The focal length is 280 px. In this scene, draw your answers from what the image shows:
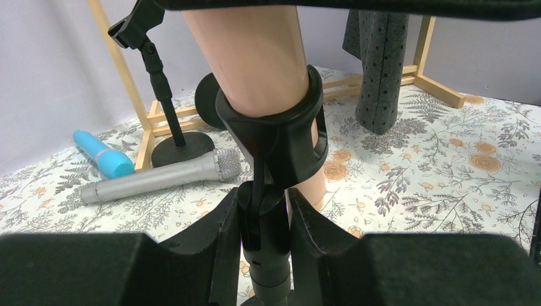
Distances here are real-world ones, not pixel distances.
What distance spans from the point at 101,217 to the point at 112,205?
2.3cm

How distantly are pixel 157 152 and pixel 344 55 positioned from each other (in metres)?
0.564

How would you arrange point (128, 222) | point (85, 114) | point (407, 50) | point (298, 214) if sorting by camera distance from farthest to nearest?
point (407, 50), point (85, 114), point (128, 222), point (298, 214)

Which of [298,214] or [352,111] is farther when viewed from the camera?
[352,111]

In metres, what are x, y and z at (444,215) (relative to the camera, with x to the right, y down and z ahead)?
(0.210, 0.072, 0.329)

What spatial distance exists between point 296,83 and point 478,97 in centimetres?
62.1

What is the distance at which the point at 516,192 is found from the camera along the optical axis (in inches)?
13.69

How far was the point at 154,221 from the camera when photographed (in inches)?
14.43

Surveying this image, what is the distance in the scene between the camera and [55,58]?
0.509 m

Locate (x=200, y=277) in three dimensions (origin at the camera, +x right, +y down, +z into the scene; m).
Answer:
(-0.013, 0.022, 0.050)

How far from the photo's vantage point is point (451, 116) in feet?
1.655

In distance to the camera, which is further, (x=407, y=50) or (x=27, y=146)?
(x=407, y=50)

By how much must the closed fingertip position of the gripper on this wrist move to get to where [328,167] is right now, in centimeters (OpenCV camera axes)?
(9.0, 0.0, 27.2)

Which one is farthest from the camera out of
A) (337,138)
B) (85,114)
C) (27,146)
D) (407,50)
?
(407,50)

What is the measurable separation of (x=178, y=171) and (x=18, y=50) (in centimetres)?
36.8

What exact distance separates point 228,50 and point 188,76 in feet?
2.308

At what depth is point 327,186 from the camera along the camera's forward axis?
0.389 metres

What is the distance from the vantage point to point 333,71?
2.440 ft

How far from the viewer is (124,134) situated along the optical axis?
56.9 cm

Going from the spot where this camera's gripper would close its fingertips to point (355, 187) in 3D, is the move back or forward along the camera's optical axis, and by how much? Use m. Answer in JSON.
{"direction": "forward", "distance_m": 0.235}

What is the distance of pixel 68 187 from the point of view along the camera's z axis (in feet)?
1.458

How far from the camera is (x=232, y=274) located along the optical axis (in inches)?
3.49

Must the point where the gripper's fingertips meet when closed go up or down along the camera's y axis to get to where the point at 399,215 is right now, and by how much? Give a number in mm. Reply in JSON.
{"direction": "down", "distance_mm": 55}

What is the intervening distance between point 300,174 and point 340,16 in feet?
2.434

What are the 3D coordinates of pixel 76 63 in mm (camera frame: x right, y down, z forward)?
(-386, -183, 535)

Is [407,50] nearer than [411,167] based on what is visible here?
No

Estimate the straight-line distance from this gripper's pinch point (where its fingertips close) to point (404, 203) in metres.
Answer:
0.268
